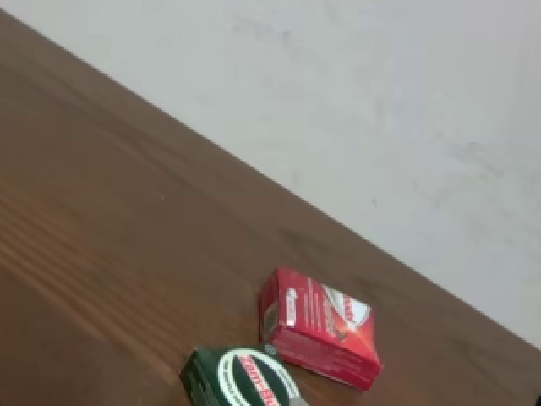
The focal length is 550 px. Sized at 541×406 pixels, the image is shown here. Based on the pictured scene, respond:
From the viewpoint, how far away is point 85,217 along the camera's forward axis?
1.341 ft

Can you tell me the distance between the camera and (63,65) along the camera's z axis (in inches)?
24.02

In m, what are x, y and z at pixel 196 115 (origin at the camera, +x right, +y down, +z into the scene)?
(-0.086, -0.100, 0.639)

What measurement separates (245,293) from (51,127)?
0.233 m

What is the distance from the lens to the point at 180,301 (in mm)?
384

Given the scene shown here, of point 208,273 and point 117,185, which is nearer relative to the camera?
point 208,273

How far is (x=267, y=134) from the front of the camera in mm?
626

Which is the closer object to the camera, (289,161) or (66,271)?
(66,271)

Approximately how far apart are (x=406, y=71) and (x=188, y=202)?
25.8cm

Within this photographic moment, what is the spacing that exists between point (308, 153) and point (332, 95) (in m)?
0.069

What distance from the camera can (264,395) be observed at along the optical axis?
310 millimetres

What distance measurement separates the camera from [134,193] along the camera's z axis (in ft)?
1.539

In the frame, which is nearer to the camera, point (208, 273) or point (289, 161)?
point (208, 273)

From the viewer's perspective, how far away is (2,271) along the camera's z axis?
1.068 feet

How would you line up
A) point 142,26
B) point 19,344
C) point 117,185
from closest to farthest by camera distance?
point 19,344
point 117,185
point 142,26

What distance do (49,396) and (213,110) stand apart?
1.361ft

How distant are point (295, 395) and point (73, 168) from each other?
26.4 cm

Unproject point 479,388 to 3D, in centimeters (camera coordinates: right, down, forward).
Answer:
(18.9, 16.9, 49.5)

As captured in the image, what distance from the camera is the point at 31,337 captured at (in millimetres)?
297

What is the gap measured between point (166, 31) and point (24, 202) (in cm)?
30.0

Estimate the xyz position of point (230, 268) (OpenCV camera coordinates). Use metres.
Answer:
(-0.033, 0.054, 0.450)

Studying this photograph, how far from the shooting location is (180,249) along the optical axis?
436 mm

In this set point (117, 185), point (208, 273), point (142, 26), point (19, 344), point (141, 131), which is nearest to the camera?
point (19, 344)
